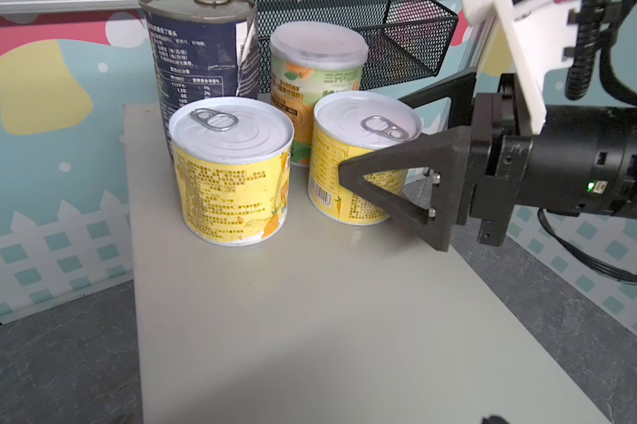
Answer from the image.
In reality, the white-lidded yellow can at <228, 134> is three inches wide.
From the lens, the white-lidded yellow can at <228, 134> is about eight inches away.
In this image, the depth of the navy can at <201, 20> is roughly eight inches.
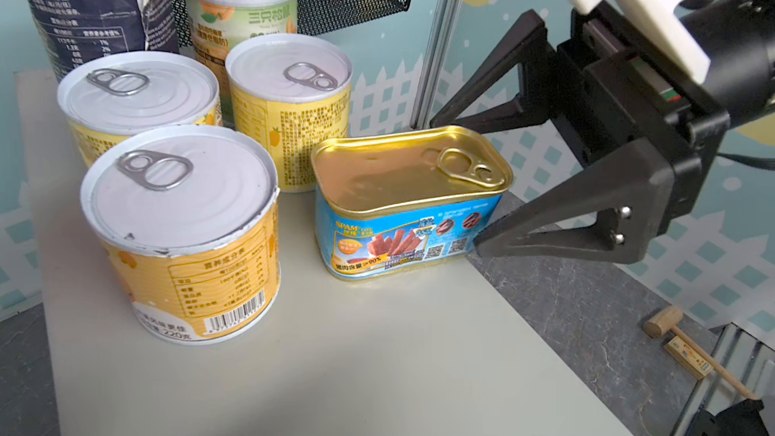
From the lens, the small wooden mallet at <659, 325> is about twenty-five inches away.
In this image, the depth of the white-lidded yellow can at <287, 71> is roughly nine inches.
